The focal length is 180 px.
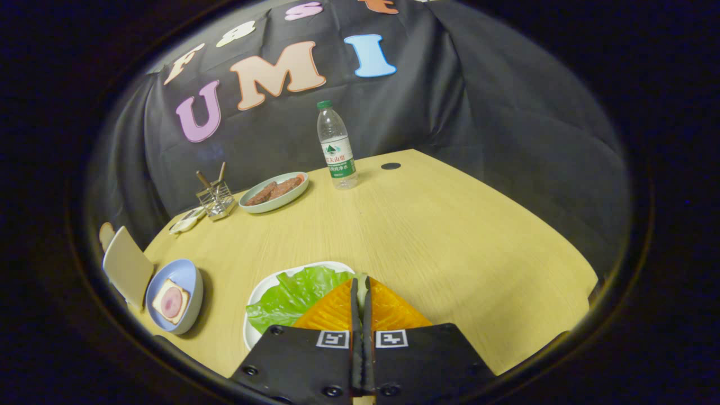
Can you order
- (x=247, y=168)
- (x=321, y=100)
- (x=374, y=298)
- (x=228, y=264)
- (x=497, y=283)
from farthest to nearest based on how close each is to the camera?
(x=247, y=168), (x=321, y=100), (x=228, y=264), (x=497, y=283), (x=374, y=298)

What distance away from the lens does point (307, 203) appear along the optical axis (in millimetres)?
395

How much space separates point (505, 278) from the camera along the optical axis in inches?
5.92

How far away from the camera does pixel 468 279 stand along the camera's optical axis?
168 mm

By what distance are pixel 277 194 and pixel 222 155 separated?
1.631ft

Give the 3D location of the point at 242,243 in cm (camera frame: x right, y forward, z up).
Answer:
(-23.6, 29.7, -7.4)

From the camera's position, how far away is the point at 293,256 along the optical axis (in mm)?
250

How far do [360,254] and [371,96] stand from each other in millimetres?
688

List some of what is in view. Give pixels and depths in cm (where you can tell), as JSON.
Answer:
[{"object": "small white dish", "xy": [188, 220]}, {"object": "black round cap", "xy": [390, 166], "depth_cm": 53.5}, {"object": "wire rack", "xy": [216, 197]}, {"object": "water bottle", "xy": [336, 147]}, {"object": "blue bowl-like plate", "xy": [188, 275]}, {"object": "white tray", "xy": [251, 332]}]

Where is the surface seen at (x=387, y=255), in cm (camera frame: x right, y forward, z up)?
(3.0, 22.7, -6.6)

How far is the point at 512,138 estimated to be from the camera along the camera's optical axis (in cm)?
51.7

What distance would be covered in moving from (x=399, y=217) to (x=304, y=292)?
196mm

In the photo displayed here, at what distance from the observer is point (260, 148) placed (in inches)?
25.06

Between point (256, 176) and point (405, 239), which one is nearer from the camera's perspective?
point (405, 239)

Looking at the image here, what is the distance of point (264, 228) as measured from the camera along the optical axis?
334 millimetres

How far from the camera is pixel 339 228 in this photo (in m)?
0.297

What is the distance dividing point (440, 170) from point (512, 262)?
0.351 meters
